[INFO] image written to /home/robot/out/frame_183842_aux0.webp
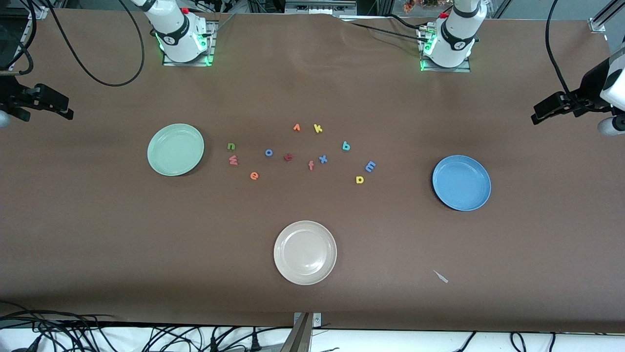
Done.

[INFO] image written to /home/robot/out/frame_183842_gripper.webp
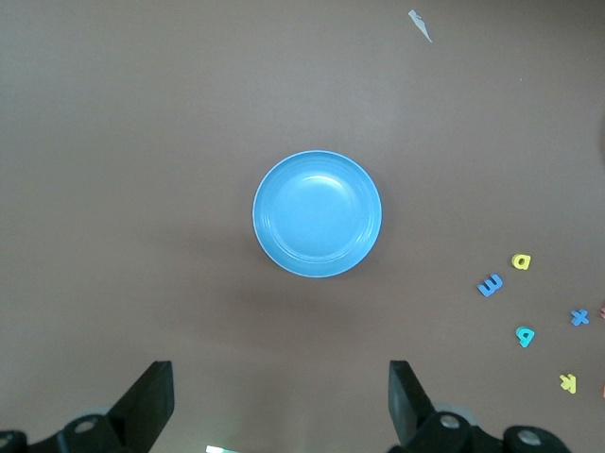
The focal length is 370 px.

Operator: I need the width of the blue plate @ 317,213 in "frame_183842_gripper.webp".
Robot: Close to 19.8 cm.
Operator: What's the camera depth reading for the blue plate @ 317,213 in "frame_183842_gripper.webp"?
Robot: I'd estimate 57.9 cm.
